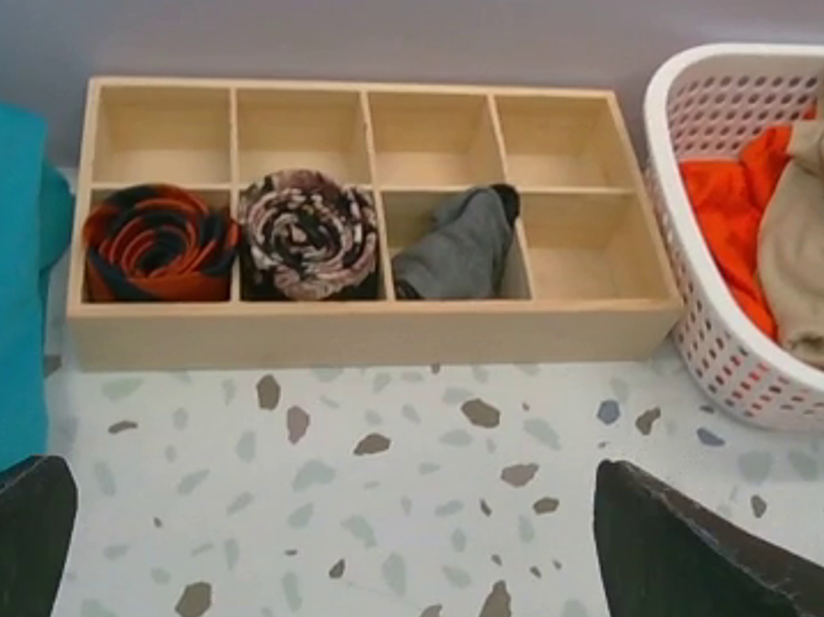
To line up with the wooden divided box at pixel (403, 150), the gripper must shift right.
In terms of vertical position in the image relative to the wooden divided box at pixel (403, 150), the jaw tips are further down.
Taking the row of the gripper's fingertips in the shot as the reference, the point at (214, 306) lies above it.
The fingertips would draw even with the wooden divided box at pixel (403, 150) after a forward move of 38 centimeters.
